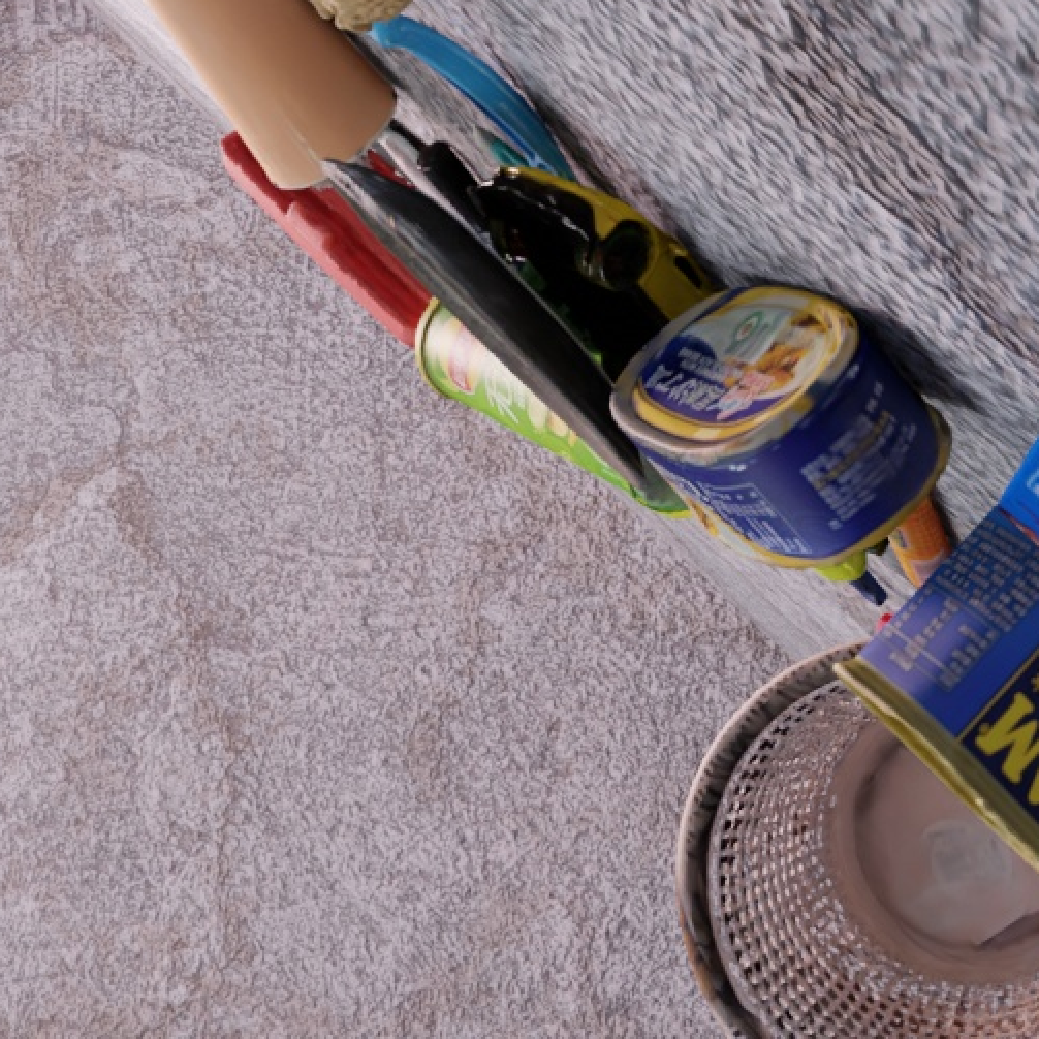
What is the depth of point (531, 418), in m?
0.942
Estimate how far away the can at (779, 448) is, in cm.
59.7
